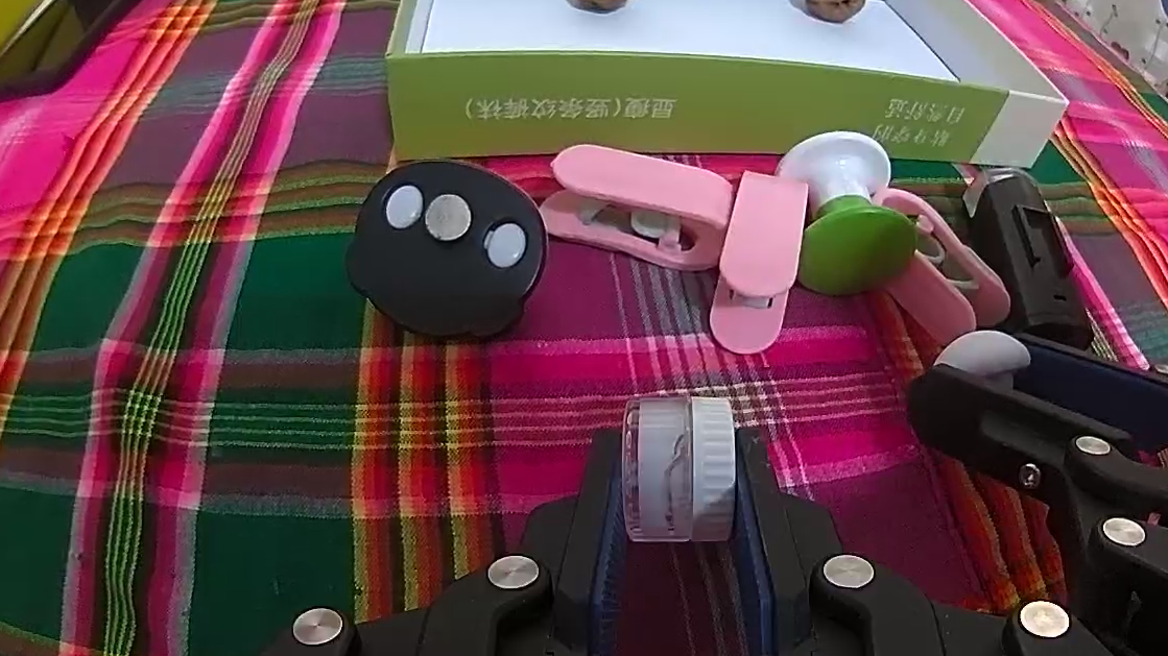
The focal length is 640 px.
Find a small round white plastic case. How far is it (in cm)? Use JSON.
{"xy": [680, 481], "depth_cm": 10.5}
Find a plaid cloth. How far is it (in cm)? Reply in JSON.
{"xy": [156, 359], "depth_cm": 11.9}
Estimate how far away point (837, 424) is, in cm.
14.3
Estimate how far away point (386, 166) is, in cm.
17.3
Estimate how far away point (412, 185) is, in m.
0.140
